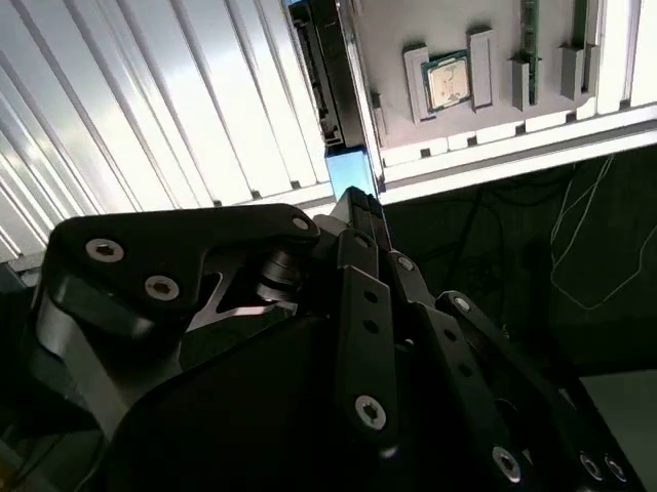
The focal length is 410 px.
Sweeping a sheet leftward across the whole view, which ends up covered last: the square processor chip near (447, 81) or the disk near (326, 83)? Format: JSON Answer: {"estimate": "the disk"}
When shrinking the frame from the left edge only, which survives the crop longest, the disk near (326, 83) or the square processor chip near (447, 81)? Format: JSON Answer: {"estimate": "the square processor chip"}
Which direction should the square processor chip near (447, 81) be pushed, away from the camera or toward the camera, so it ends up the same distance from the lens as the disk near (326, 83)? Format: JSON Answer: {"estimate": "toward the camera"}
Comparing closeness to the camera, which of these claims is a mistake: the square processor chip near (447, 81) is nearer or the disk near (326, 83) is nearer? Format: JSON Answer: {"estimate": "the square processor chip is nearer"}
